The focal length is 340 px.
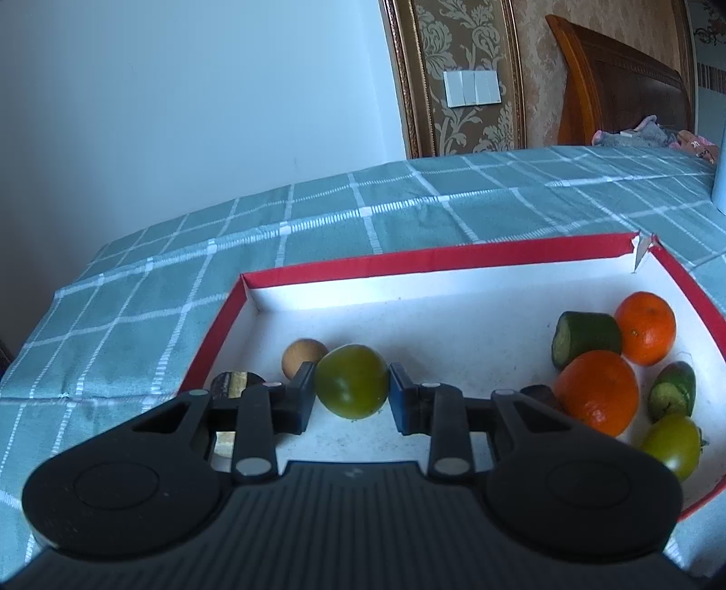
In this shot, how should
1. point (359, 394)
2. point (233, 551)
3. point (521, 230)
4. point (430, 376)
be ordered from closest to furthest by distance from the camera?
1. point (233, 551)
2. point (359, 394)
3. point (430, 376)
4. point (521, 230)

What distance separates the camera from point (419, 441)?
0.148 metres

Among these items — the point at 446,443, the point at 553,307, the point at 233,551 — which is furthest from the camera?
the point at 553,307

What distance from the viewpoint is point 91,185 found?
0.548m

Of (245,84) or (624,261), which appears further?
(245,84)

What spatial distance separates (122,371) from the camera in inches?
8.73

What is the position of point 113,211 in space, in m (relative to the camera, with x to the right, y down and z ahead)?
(-0.533, -0.168, 0.597)

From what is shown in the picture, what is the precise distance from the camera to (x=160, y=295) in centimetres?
30.9

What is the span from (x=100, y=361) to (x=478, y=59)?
923mm

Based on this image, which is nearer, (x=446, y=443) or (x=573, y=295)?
(x=446, y=443)

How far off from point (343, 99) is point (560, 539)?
793 millimetres

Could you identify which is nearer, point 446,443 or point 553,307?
point 446,443

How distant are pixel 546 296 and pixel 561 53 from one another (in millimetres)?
1096

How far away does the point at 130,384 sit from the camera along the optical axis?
0.209 metres

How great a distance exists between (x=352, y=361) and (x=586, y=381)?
0.344ft

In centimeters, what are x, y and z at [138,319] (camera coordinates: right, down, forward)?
(-20.9, 3.2, 27.9)

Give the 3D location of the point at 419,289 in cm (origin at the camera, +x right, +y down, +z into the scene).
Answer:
(4.5, 0.2, 22.9)

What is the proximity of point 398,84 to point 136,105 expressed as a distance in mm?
555

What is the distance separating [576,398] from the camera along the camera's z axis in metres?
0.118

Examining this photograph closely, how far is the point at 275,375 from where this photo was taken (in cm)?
19.8

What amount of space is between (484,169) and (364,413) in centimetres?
42.2

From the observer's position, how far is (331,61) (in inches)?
24.59

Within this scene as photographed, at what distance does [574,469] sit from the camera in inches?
2.00
